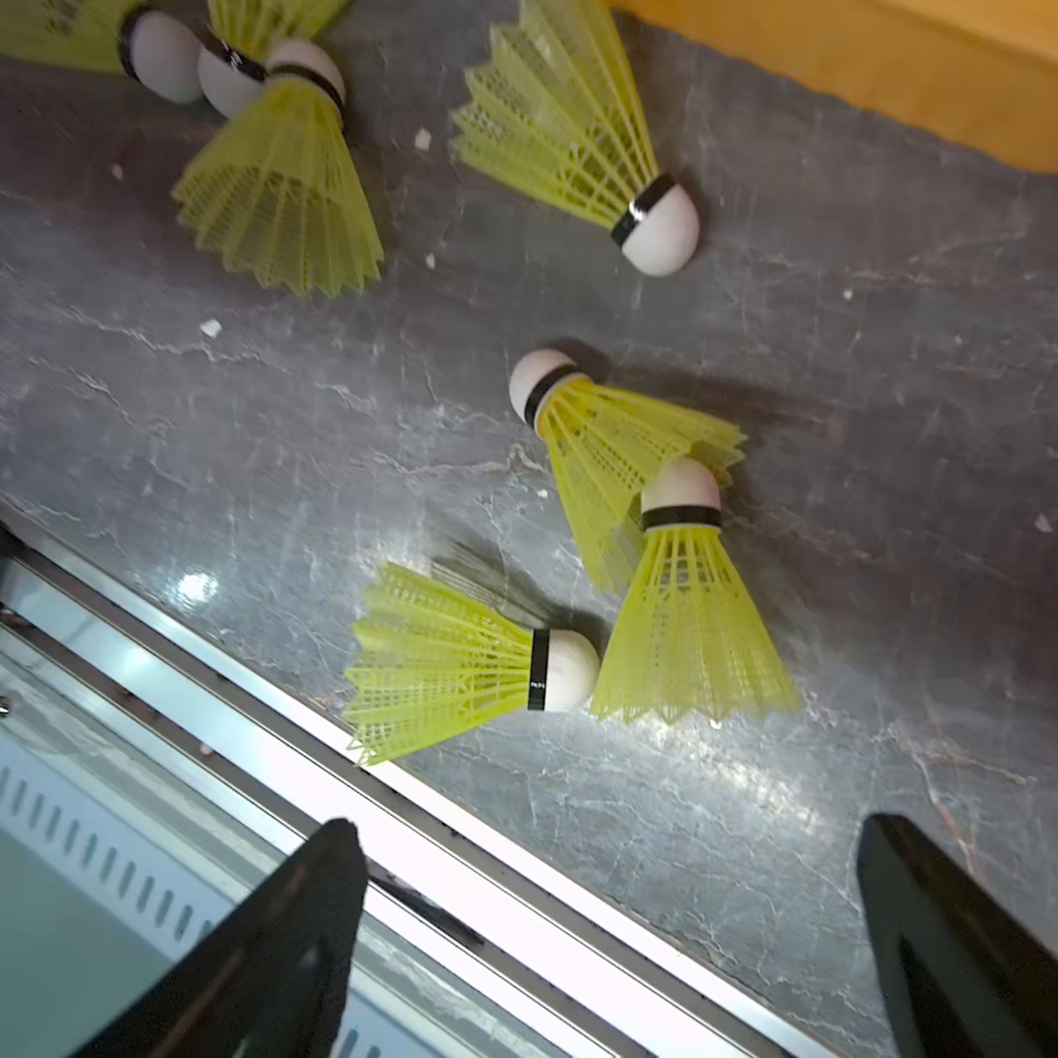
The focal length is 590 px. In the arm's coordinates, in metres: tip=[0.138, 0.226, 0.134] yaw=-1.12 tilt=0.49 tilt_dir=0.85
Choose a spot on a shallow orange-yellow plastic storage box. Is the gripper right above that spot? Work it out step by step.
Shallow orange-yellow plastic storage box: at (1022, 78)
Where the gripper would land: (683, 662)
Error right in the image ≈ 0.088 m
Error up in the image ≈ 0.152 m
Image right, in the arm's axes = (cos(yaw), sin(yaw)) = (cos(-1.12), sin(-1.12)) = (0.436, -0.900)
Image up, in the arm's axes = (-sin(yaw), cos(yaw)) = (0.900, 0.436)
Move = error right * image right + error up * image up = 0.088 * (0.436, -0.900) + 0.152 * (0.900, 0.436) = (0.175, -0.013) m
New position = tip + move = (0.138, 0.226) + (0.175, -0.013) = (0.313, 0.213) m
Distance to move = sqrt(0.175^2 + (-0.013)^2) = 0.175 m
Lined up (within 0.02 m)? 0.175 >= 0.02, so no
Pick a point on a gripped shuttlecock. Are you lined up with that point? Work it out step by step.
Gripped shuttlecock: at (552, 119)
Where the gripper would land: (683, 662)
Error right in the image ≈ -0.035 m
Error up in the image ≈ 0.160 m
Image right, in the arm's axes = (cos(yaw), sin(yaw)) = (cos(-1.12), sin(-1.12)) = (0.436, -0.900)
Image up, in the arm's axes = (-sin(yaw), cos(yaw)) = (0.900, 0.436)
Move = error right * image right + error up * image up = -0.035 * (0.436, -0.900) + 0.160 * (0.900, 0.436) = (0.129, 0.101) m
New position = tip + move = (0.138, 0.226) + (0.129, 0.101) = (0.267, 0.327) m
Distance to move = sqrt(0.129^2 + 0.101^2) = 0.164 m
Lined up (within 0.02 m)? 0.164 >= 0.02, so no
